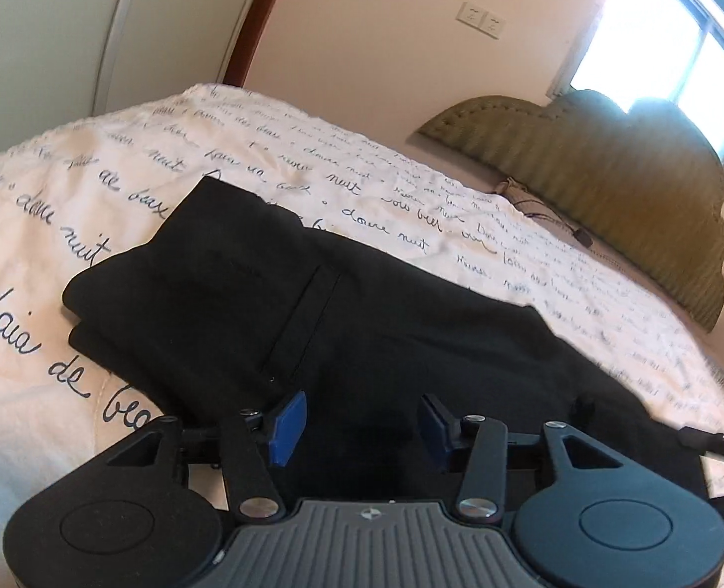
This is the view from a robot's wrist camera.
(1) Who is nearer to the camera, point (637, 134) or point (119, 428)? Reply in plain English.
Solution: Point (119, 428), I think.
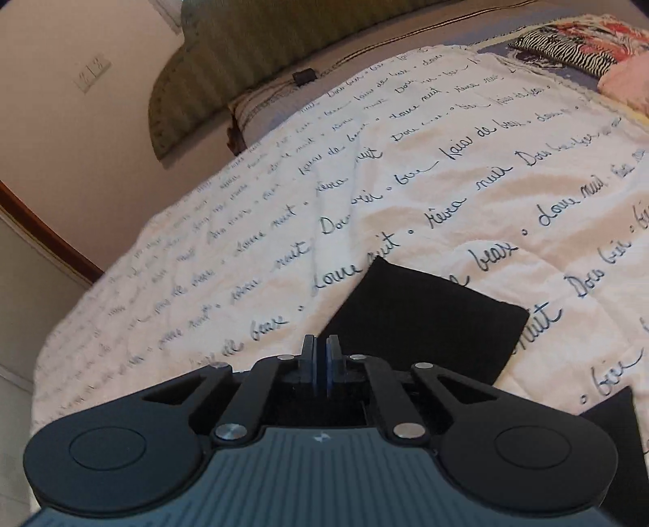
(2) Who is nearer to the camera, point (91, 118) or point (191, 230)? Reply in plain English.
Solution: Point (191, 230), I think.
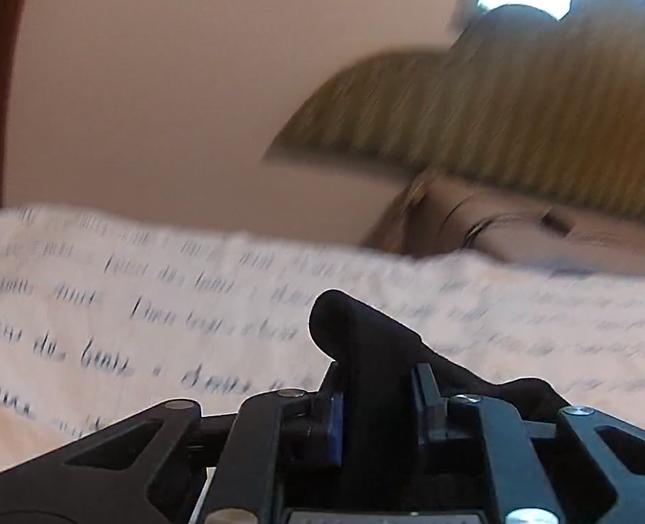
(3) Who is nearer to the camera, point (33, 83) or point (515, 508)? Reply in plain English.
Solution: Point (515, 508), I think.
